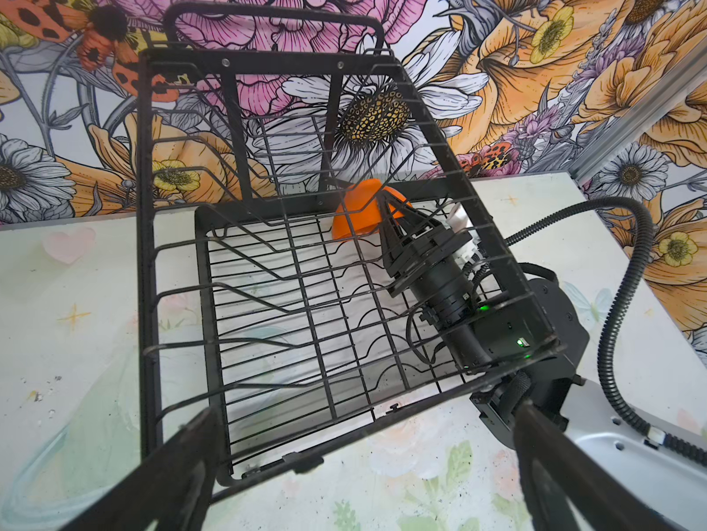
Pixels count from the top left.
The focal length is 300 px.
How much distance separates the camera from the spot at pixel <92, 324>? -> Close to 35.9cm.
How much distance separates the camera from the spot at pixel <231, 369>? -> Close to 36.2cm.
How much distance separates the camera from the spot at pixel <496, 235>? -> Close to 20.1cm.
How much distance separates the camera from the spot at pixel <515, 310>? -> Close to 21.9cm.
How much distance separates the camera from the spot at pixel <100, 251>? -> Close to 39.7cm.
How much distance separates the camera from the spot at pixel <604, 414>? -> Close to 23.7cm.
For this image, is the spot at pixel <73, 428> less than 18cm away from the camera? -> No.
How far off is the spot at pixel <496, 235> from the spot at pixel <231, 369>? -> Roughly 31.9cm.
